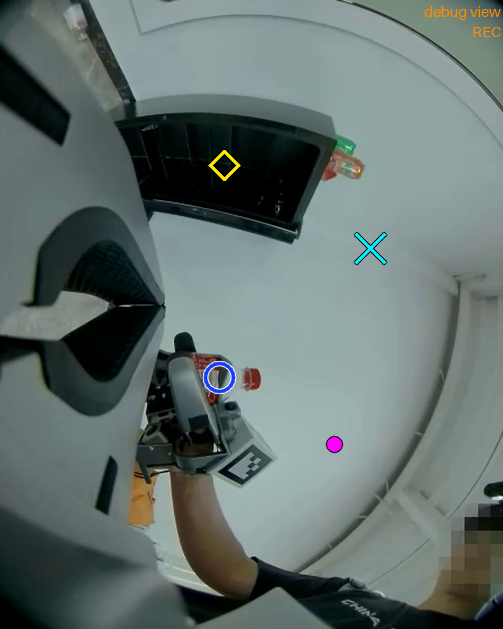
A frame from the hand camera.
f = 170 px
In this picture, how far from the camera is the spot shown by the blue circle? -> The spot shown by the blue circle lies at roughly 7.4 inches from the camera.
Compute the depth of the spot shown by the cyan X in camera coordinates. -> The estimated depth of the spot shown by the cyan X from the camera is 39.0 inches.
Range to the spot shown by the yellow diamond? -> The depth of the spot shown by the yellow diamond is 27.1 inches.
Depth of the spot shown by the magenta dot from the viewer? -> From where the picture was taken, the spot shown by the magenta dot is about 34.1 inches away.
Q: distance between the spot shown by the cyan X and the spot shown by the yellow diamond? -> In the real scene, the spot shown by the cyan X and the spot shown by the yellow diamond are separated by 41.5 inches, point to point.
